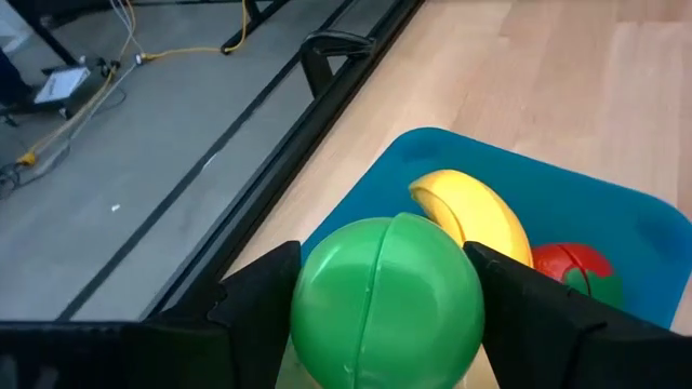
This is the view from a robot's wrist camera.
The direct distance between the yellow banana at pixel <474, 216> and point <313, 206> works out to 13 cm.
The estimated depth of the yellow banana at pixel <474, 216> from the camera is 16 cm.
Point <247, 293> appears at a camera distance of 7 cm.
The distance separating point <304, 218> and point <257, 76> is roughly 217 cm.
